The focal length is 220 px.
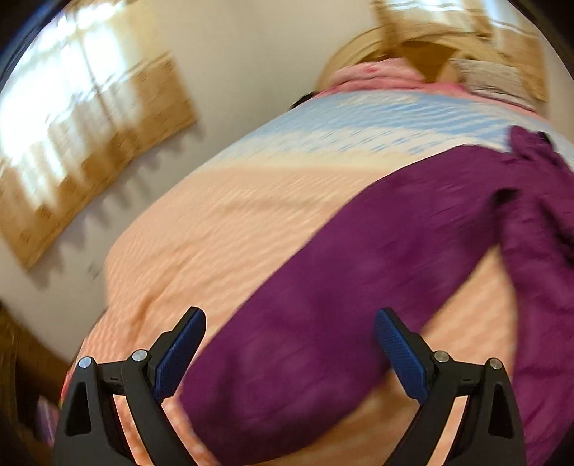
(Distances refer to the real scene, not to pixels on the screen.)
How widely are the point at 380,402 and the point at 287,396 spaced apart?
0.221 feet

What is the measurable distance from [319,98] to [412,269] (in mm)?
1352

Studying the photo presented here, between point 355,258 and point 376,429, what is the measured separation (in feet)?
0.477

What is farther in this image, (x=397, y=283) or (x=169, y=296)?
(x=169, y=296)

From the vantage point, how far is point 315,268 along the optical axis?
20.5cm

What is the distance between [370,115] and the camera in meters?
0.584

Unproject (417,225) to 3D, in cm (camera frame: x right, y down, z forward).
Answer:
(13.3, -2.3, 20.3)

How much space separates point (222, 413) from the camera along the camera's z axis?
0.134 meters

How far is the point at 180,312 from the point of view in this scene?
23.6 centimetres

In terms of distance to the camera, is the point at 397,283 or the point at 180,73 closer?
the point at 397,283

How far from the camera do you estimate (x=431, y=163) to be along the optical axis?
25.5 centimetres

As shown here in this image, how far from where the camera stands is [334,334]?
0.514 feet

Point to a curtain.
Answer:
(90,143)

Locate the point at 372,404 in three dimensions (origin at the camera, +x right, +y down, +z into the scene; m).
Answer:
(0.060, 0.111, 0.121)

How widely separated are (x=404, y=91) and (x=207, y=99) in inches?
53.60

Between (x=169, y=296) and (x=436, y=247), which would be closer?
(x=436, y=247)

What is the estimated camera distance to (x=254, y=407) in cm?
13.4

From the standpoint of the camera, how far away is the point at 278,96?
187.3 centimetres
